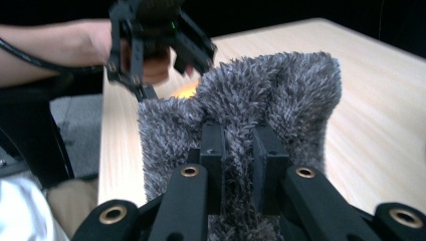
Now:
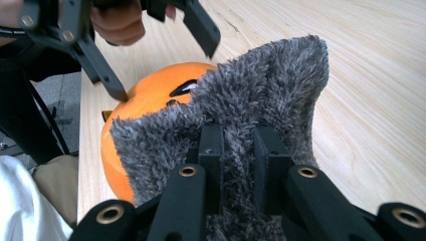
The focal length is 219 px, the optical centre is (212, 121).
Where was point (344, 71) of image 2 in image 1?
[341, 120]
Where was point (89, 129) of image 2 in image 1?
[110, 159]
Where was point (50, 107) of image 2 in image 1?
[58, 129]
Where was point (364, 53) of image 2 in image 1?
[358, 105]
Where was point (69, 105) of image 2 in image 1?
[73, 127]
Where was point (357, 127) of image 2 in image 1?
[353, 173]
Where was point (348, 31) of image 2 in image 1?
[344, 83]
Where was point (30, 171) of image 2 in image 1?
[44, 194]
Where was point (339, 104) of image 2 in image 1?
[336, 151]
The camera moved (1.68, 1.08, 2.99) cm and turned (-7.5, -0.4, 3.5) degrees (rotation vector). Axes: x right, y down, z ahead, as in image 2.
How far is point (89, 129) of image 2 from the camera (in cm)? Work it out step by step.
Same point in image 1: (110, 159)
Lens distortion: small
Without the rotation = (110, 159) rotated by (7.5, 0.4, -3.5) degrees = (115, 136)
Shift in x = 115 - 89 = 26 px
Pixels from centre = 115 - 212 = -97 px
Depth = (focal length * move right - pixels from centre * move ahead) / shift = (219 * 1.68 - (-97) * 2.99) / 26 = (367.92 - (-290.03)) / 26 = 657.95 / 26 = 25.3 cm
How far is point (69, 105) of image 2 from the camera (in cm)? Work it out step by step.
Same point in image 1: (73, 127)
Lens distortion: small
Without the rotation = (73, 127) rotated by (7.5, 0.4, -3.5) degrees = (75, 107)
Shift in x = 75 - 69 = 6 px, too small to triangulate
Depth by eye ~ 136.4 cm
